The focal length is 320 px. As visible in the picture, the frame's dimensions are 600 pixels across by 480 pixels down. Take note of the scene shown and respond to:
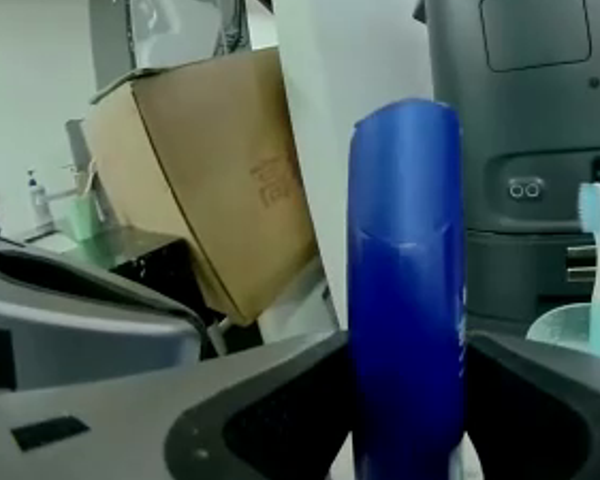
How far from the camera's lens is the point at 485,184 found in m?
0.456

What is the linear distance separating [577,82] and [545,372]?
0.461 m

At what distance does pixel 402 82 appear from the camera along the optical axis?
0.695 m

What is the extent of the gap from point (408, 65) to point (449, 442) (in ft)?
2.741

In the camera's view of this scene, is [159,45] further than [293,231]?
Yes

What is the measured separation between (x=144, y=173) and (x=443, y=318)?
575 mm

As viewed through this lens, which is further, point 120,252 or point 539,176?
point 120,252

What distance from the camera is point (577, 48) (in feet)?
0.898

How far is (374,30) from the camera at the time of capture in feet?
1.928

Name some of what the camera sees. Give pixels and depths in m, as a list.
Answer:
- smooth blue bottle (404,348): 0.082 m

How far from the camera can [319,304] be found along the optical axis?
1.023 metres

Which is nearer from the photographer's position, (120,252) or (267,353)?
(267,353)

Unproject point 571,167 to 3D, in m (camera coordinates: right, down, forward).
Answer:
(0.385, -0.094, 0.346)

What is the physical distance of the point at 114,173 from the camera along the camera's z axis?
682 millimetres

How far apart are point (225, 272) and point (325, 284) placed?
487mm

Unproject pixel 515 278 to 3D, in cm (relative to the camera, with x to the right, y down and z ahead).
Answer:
(36.0, 8.1, 47.4)

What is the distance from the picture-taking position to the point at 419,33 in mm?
752

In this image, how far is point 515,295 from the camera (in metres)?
0.485
